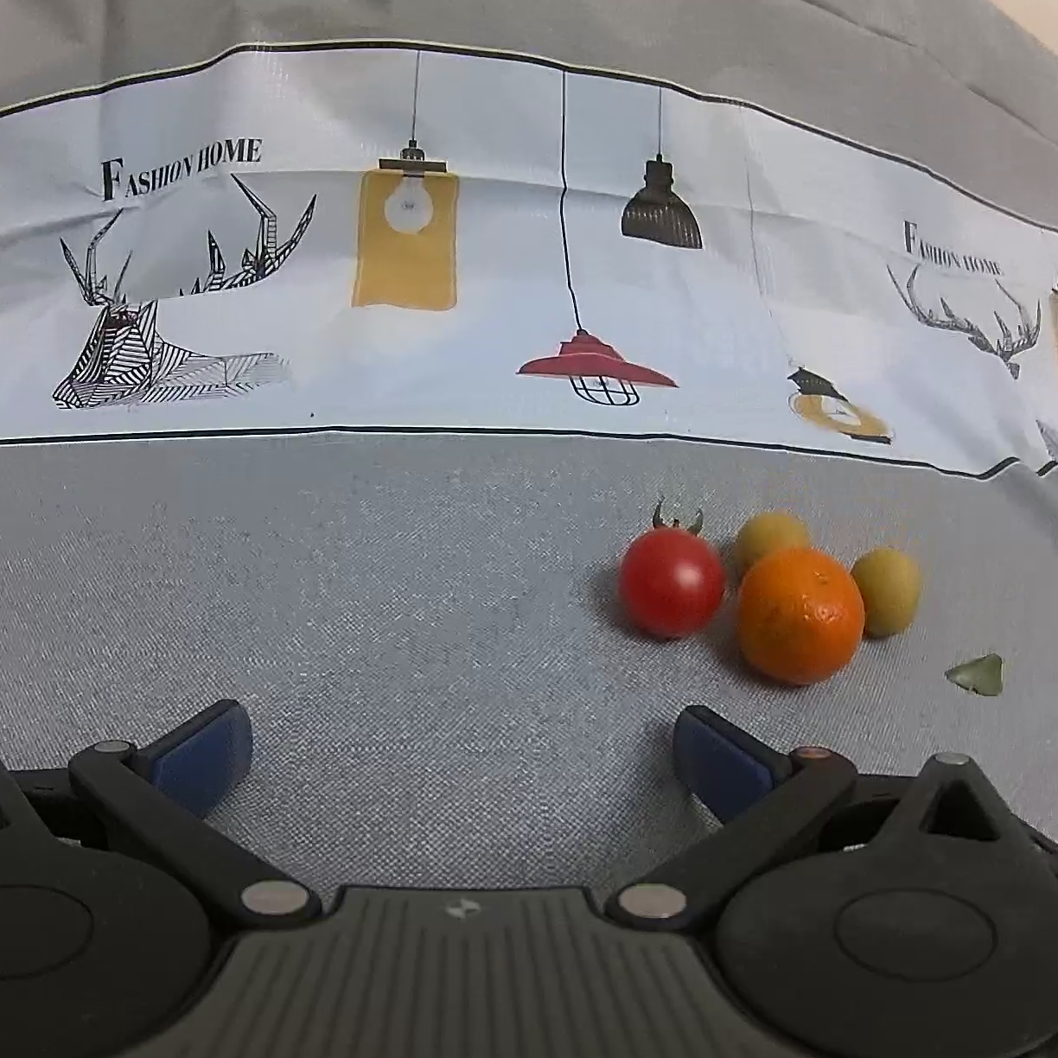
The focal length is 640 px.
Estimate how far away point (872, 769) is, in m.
0.141
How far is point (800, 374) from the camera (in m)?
0.334
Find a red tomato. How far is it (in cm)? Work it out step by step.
Pixel: (672, 583)
Endpoints: (653, 637), (688, 527)
Span in pixels = sqrt((688 - 653)**2 + (637 - 527)**2) = 115 px
Actual span ~ 3.3 cm
Distance from the camera = focal length * actual span / span in pixels = 640 * 3.3 / 115 = 18.4 cm
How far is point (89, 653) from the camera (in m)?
0.156
